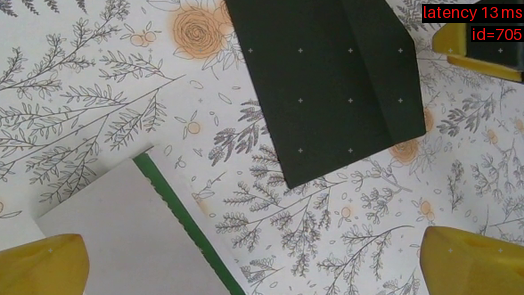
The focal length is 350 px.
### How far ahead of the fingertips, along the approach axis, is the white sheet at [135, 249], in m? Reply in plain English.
Counting only the direction the gripper points, the white sheet at [135, 249] is ahead of the jaw tips by 0.075 m.

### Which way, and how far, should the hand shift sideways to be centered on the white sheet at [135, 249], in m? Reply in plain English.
Measured left/right from the fingertips, the white sheet at [135, 249] sits 0.064 m to the left.

